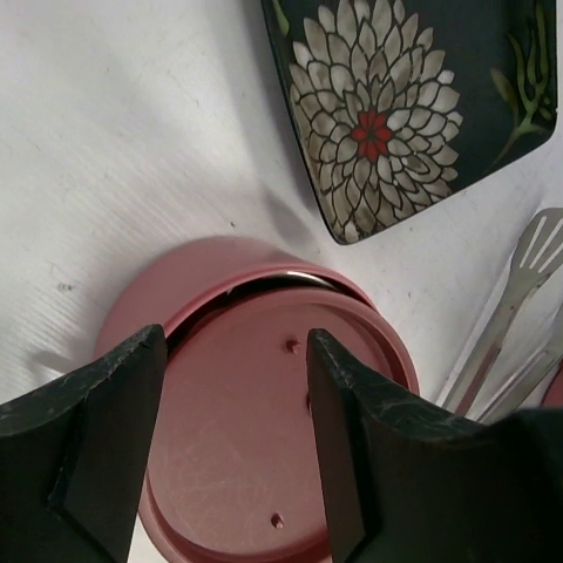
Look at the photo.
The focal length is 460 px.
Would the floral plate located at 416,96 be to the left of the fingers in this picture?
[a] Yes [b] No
b

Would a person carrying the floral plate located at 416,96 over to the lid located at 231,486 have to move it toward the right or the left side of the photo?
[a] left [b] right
a

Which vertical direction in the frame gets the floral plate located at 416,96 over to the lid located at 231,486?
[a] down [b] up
a

